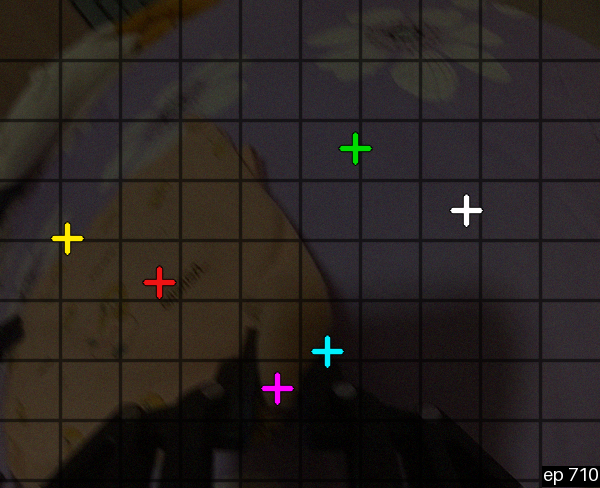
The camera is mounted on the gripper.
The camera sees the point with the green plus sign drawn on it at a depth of 6.2 inches.
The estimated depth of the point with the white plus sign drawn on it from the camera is 4.6 inches.
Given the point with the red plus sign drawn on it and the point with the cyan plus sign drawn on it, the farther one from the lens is the point with the red plus sign drawn on it.
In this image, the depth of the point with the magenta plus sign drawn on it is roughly 3.2 inches.
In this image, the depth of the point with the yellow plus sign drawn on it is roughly 9.9 inches.
